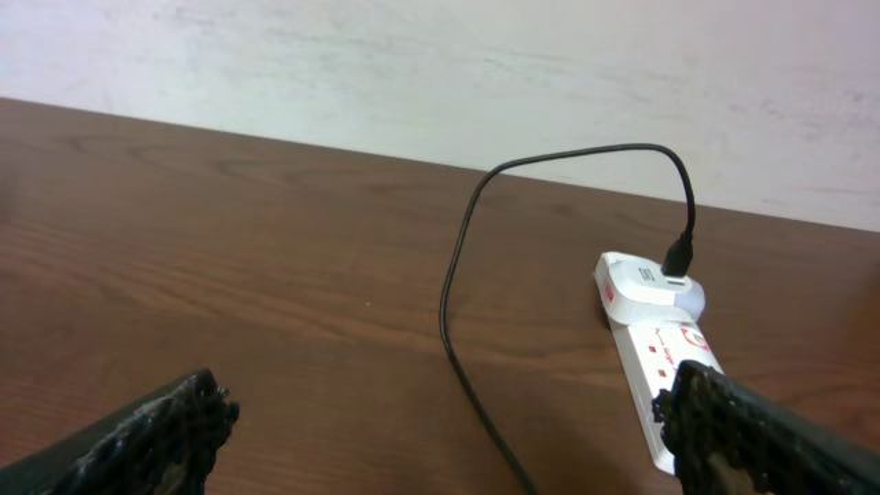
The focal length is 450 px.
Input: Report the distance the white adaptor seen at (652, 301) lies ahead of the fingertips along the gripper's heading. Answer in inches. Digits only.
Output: 8.6
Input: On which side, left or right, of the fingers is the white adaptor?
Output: right
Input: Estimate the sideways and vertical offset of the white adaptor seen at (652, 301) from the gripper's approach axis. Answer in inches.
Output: right: 6.4 / down: 4.2
